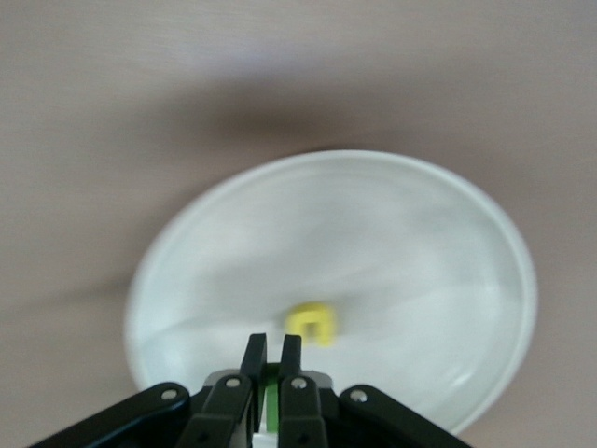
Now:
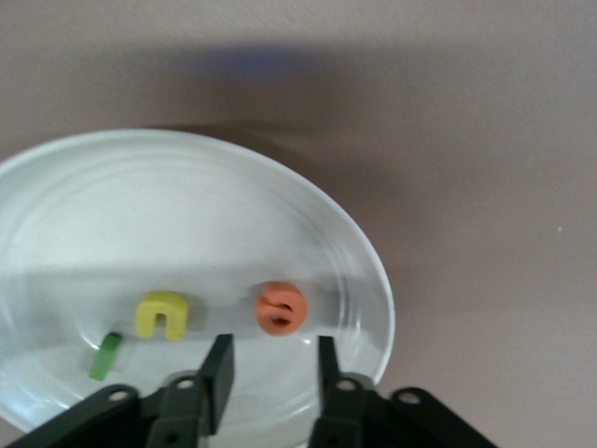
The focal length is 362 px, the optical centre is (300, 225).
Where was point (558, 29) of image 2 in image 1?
out of view
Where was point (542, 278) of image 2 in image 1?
out of view
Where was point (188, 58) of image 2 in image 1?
[305, 89]
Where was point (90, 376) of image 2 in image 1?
hidden
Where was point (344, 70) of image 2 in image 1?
[440, 66]
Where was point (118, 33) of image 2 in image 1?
[245, 82]
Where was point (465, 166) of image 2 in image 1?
[564, 126]
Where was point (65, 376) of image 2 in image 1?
hidden
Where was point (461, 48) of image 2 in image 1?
[543, 20]
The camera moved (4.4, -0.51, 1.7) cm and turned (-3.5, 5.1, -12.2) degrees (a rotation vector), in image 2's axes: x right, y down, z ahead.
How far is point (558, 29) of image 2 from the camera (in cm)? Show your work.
In image 1: out of view, so can't triangulate
Estimated depth ~ 13.7 cm
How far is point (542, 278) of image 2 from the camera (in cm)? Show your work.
In image 1: out of view, so can't triangulate
Estimated depth ~ 19.1 cm
